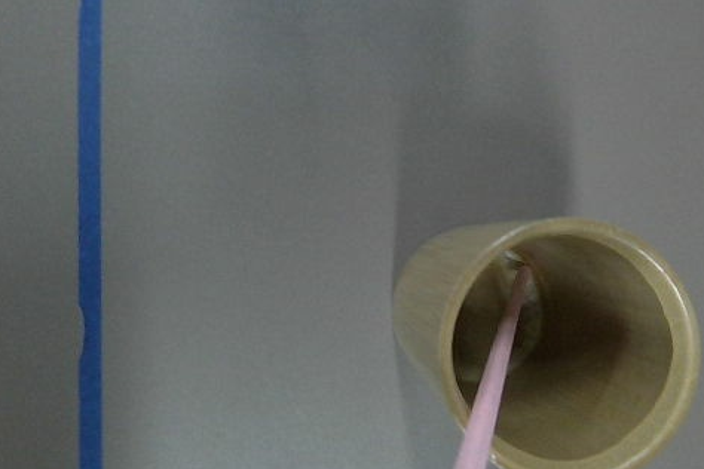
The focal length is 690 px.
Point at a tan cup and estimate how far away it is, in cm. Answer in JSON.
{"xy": [606, 353], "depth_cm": 25.2}
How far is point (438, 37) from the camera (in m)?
0.330
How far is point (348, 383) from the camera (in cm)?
32.3
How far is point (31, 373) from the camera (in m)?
0.306
